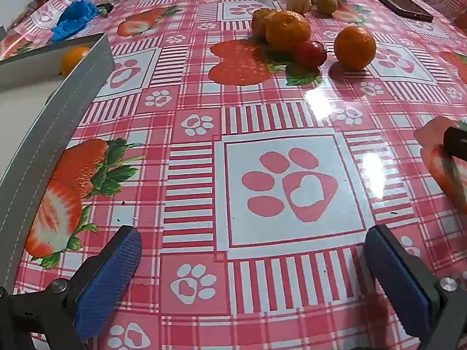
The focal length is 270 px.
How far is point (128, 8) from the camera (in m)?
0.316
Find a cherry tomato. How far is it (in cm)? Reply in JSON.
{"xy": [310, 54], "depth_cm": 18.3}
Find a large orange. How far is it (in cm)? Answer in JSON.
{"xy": [355, 45], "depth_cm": 17.8}
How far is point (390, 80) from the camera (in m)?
0.190
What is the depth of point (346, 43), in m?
0.181
